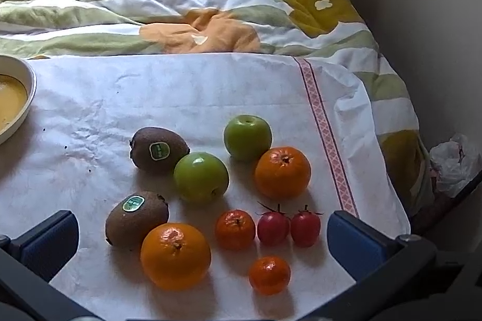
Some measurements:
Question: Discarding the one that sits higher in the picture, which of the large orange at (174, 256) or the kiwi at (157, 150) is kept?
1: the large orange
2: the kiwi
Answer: 1

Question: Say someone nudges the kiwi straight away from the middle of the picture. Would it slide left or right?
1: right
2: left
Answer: 2

